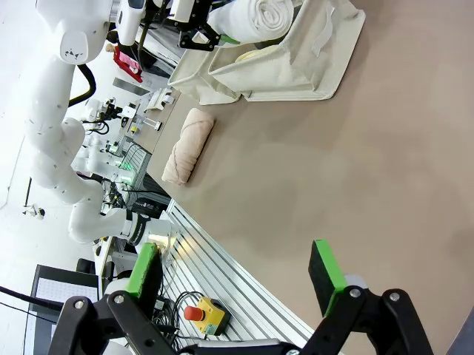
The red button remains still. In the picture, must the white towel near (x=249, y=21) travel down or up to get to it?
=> Down
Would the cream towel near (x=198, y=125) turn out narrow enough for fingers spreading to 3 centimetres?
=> Nope
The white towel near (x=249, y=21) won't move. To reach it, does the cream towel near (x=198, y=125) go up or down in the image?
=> Up
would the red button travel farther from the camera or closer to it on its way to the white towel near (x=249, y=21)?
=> Closer
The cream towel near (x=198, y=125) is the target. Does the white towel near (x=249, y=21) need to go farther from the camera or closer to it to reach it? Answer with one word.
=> Farther
